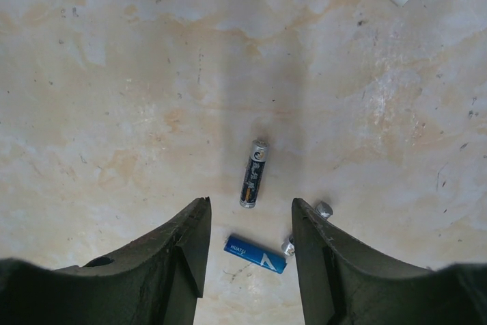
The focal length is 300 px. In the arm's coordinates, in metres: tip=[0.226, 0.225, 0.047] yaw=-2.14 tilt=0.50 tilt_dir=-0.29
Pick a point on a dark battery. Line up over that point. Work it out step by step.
Dark battery: pixel (257, 157)
Going straight down, the gripper lands at: (256, 181)
Offset right in the picture ≈ 0.001 m
Offset up in the picture ≈ 0.016 m
Picture right, in the arm's axes = (cos(yaw), sin(yaw)) = (cos(-2.14), sin(-2.14)) = (-0.539, -0.842)
Picture up, in the arm's axes = (-sin(yaw), cos(yaw)) = (0.842, -0.539)
Move = offset right · picture right + offset up · picture up = 0.001 · (-0.539, -0.842) + 0.016 · (0.842, -0.539) = (0.013, -0.009) m
New position = tip + move = (0.226, 0.225) + (0.013, -0.009) = (0.239, 0.216) m
Length of the move = √(0.013² + (-0.009)²) = 0.016 m
Lined up already (within 0.02 m)? 0.016 < 0.02, so yes
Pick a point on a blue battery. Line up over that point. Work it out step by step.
Blue battery: pixel (272, 261)
Going straight down, the gripper lands at: (256, 181)
Offset right in the picture ≈ 0.010 m
Offset up in the picture ≈ -0.060 m
Picture right, in the arm's axes = (cos(yaw), sin(yaw)) = (cos(-2.14), sin(-2.14)) = (-0.539, -0.842)
Picture up, in the arm's axes = (-sin(yaw), cos(yaw)) = (0.842, -0.539)
Move = offset right · picture right + offset up · picture up = 0.010 · (-0.539, -0.842) + (-0.060) · (0.842, -0.539) = (-0.056, 0.024) m
New position = tip + move = (0.226, 0.225) + (-0.056, 0.024) = (0.170, 0.249) m
Length of the move = √((-0.056)² + 0.024²) = 0.061 m
Lined up already (within 0.02 m)? 0.061 ≥ 0.02, so no
